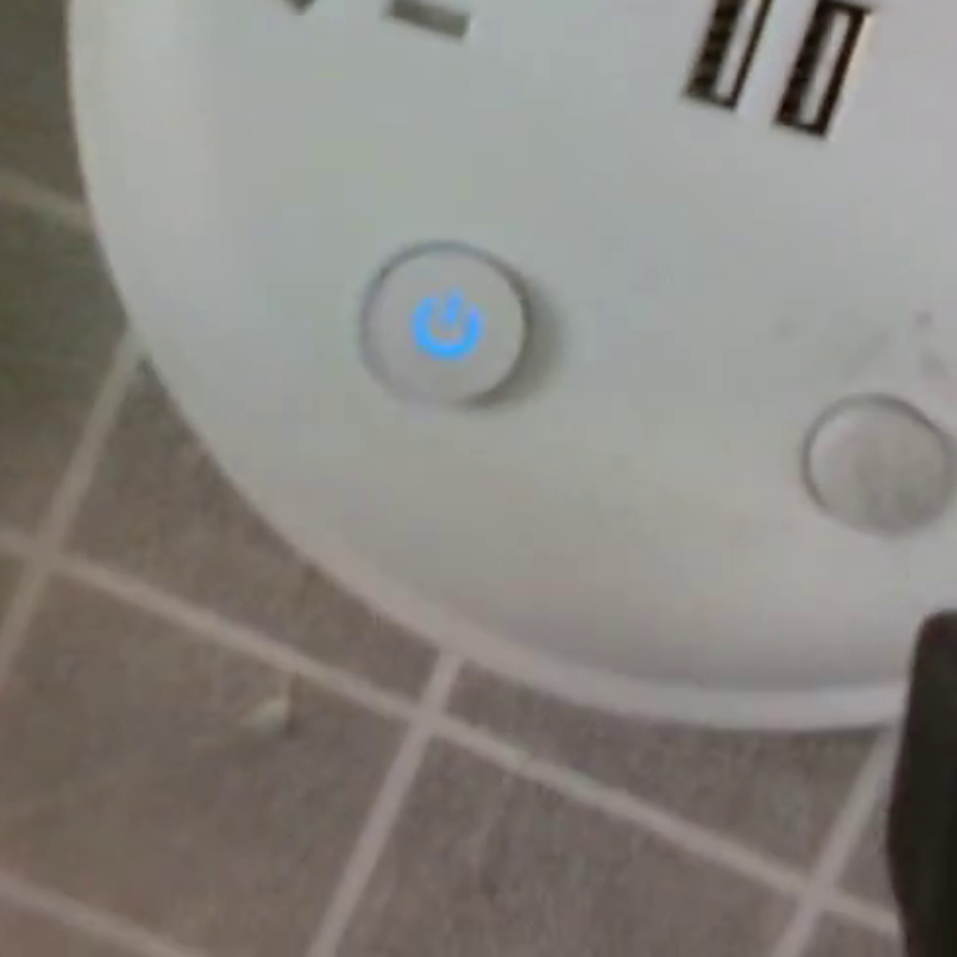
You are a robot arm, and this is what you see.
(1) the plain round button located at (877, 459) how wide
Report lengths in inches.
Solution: That'd be about 0.6 inches.
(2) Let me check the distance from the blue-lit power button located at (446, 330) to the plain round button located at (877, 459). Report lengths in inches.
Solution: Roughly 1.7 inches in a straight line.
